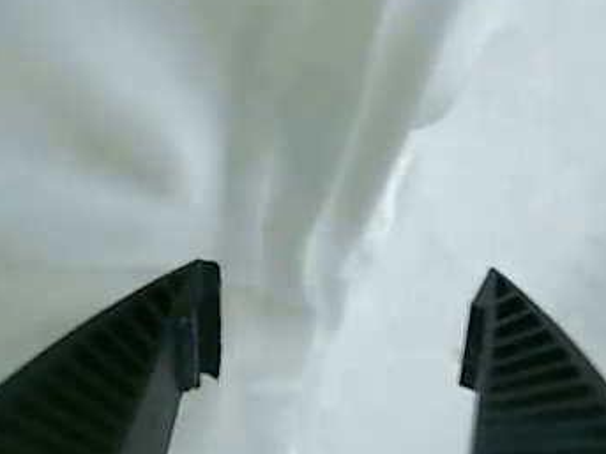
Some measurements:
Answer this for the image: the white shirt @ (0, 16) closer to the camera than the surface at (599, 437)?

no

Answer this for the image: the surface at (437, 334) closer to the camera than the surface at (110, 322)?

no

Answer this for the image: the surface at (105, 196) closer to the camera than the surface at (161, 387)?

no

